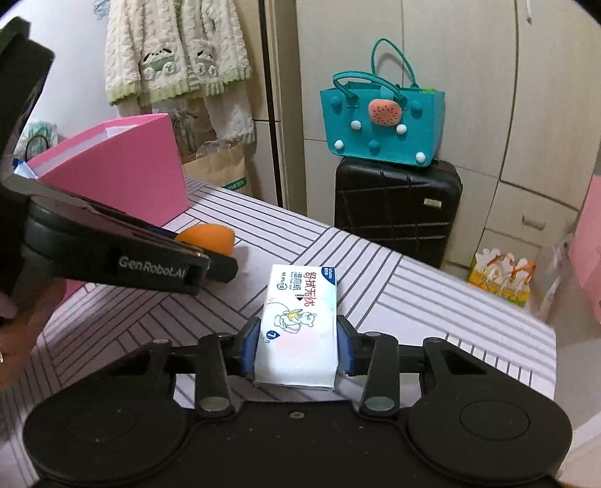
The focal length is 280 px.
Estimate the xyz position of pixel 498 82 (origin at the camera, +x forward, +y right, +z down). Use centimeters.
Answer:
(51.0, 57.2, -50.5)

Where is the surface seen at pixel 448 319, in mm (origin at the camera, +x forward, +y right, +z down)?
(166, 103, 40)

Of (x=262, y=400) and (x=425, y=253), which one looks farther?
(x=425, y=253)

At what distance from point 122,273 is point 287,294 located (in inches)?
3.52

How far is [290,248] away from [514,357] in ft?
0.63

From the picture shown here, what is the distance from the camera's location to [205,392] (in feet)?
0.20

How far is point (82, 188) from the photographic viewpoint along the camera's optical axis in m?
0.18

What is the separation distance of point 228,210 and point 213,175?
34.03 inches

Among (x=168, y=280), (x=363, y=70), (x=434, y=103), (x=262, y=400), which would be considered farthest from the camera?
(x=363, y=70)

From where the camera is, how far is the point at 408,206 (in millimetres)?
685

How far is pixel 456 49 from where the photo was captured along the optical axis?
1.701ft

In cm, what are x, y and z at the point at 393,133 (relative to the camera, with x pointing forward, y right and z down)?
(62.2, 24.4, -32.0)

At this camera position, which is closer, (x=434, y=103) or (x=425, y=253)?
(x=434, y=103)

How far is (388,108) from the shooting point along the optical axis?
56.0cm

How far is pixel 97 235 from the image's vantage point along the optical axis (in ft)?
0.24

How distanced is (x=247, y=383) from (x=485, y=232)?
98.1 cm

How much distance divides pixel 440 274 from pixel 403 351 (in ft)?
0.46

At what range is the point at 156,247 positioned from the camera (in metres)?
0.09

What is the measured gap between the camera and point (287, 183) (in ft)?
4.17

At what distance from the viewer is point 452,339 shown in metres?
0.15

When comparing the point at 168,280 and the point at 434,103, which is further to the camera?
the point at 434,103

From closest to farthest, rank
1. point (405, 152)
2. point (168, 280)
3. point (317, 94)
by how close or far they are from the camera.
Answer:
point (168, 280), point (405, 152), point (317, 94)

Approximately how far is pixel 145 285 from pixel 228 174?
109.4 cm
